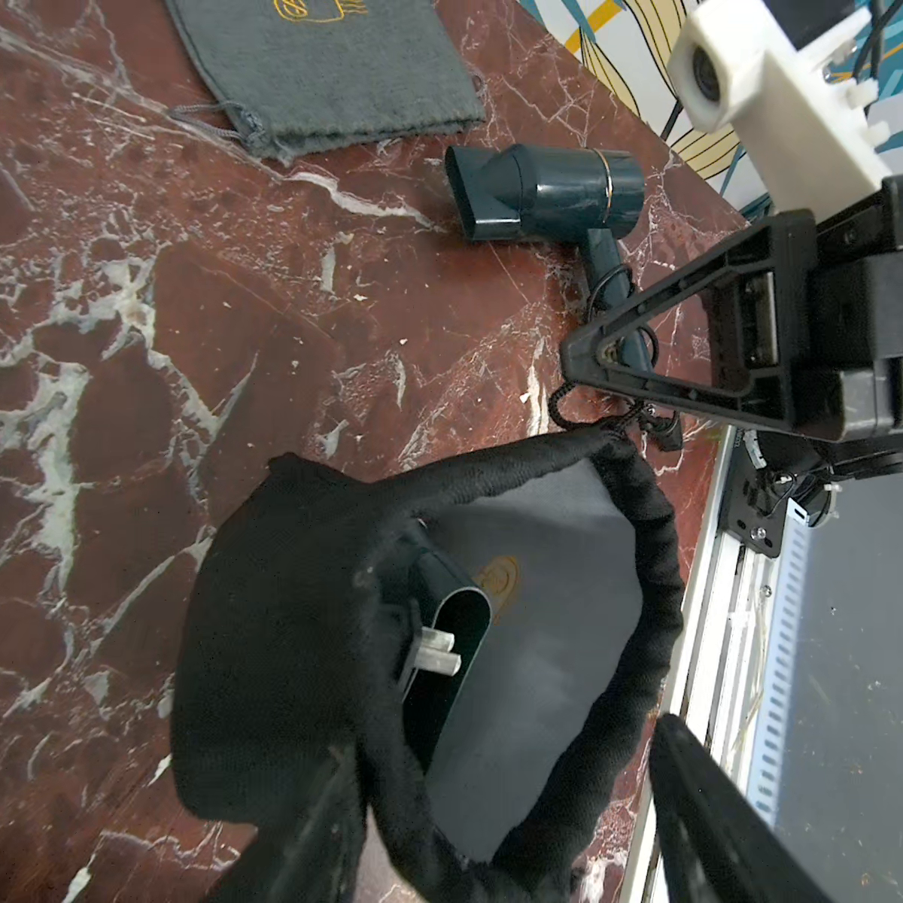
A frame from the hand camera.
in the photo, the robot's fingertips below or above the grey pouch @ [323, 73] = Below.
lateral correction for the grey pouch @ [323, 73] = Left.
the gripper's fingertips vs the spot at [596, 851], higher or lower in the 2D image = Higher.
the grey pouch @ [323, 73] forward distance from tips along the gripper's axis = 393 mm.
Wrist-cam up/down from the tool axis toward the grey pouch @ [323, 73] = Up.
